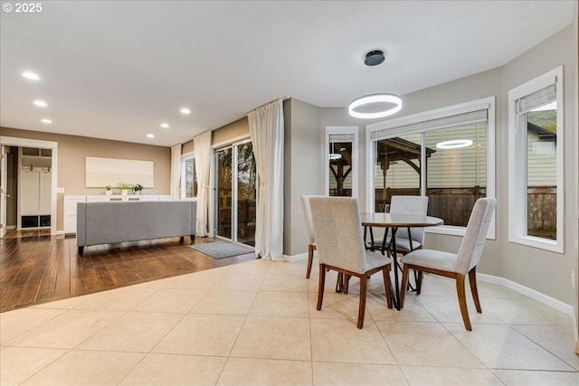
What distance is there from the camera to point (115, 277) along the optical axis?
284cm

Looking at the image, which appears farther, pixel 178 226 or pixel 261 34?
pixel 178 226

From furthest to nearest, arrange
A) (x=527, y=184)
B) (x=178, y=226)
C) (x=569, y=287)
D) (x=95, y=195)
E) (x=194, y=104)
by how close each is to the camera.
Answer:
(x=95, y=195)
(x=178, y=226)
(x=194, y=104)
(x=527, y=184)
(x=569, y=287)

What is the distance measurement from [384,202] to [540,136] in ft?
6.15

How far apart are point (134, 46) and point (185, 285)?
97.4 inches

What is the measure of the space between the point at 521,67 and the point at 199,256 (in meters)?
4.66

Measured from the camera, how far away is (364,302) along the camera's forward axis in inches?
70.9

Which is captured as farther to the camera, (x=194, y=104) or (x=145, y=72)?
(x=194, y=104)

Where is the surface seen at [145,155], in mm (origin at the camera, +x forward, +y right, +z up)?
(6926, -4113, 1057)

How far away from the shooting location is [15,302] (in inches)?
85.4

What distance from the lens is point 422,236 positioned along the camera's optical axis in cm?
288

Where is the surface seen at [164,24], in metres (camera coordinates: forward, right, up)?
(2.05, -1.06, 1.42)

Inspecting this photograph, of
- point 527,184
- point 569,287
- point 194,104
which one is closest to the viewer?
point 569,287

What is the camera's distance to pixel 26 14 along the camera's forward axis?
6.32 feet

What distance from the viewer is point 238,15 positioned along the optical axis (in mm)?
1941

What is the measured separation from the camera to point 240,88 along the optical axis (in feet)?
10.9

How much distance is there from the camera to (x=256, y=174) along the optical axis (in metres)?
4.27

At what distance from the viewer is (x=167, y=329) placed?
1782mm

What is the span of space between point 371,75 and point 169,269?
3523 millimetres

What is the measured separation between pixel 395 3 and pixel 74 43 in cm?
287

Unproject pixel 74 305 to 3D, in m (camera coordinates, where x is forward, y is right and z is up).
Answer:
(2.13, -1.89, -0.99)

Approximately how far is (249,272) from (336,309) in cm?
136

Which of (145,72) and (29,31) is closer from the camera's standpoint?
(29,31)
